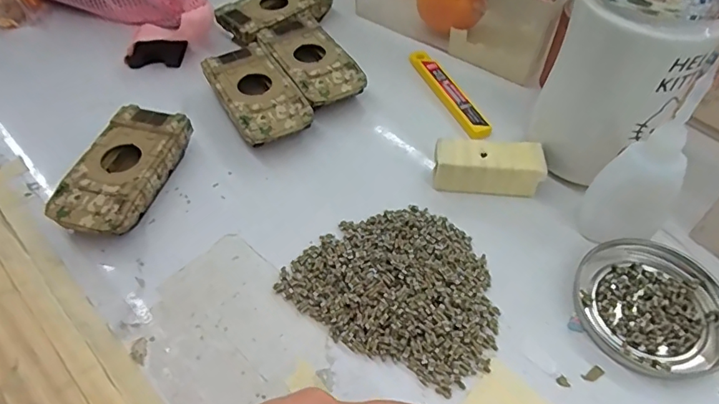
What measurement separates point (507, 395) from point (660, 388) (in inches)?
3.00

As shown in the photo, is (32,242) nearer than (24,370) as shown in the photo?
No

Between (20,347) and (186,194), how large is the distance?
0.123 m

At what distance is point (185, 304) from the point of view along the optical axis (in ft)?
0.913

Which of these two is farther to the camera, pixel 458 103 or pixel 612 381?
pixel 458 103

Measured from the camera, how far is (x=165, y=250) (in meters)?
0.301

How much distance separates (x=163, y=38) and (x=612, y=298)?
0.372 metres

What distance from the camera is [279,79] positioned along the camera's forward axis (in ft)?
1.188

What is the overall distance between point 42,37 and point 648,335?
544mm

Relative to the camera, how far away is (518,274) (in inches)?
11.33

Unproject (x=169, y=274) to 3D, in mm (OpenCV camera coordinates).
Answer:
(-111, 42, 291)

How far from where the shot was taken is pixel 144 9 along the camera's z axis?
0.444 m

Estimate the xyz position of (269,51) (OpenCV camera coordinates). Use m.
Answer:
(-0.070, -0.116, 0.385)

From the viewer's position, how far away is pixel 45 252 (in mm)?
298

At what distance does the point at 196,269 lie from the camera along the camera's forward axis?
0.293 m

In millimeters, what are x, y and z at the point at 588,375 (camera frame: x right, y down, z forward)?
(115, 87, 252)

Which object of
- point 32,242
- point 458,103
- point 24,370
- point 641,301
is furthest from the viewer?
point 458,103

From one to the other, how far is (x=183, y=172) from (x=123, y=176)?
0.043 meters

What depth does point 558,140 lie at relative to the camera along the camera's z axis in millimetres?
315

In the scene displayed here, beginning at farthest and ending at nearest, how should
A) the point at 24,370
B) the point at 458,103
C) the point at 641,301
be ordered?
the point at 458,103 > the point at 641,301 > the point at 24,370

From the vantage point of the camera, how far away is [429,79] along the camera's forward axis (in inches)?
15.39

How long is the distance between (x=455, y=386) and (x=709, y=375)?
12.8 cm

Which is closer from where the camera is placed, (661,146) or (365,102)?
(661,146)
